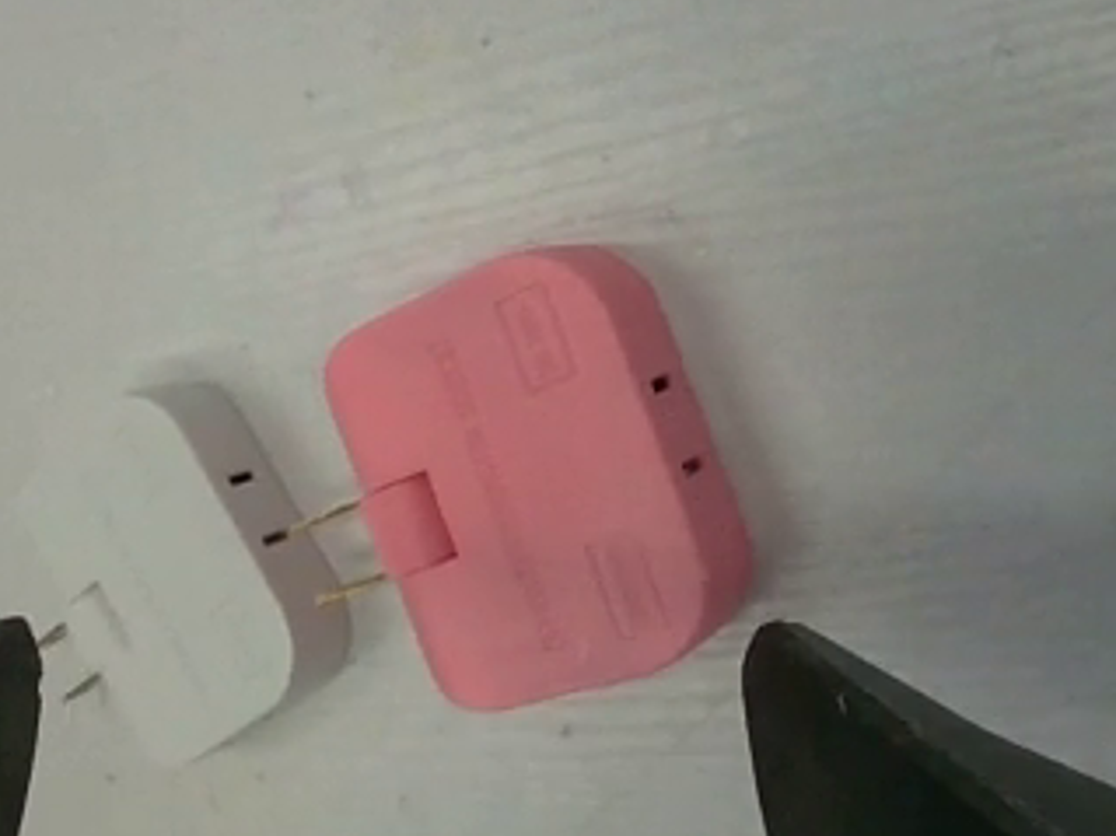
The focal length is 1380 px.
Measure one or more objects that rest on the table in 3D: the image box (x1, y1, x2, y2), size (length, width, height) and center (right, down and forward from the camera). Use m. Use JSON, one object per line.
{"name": "pink power adapter", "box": [325, 245, 752, 710], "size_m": [0.063, 0.056, 0.017], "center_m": [-0.003, 0.009, 0.213]}

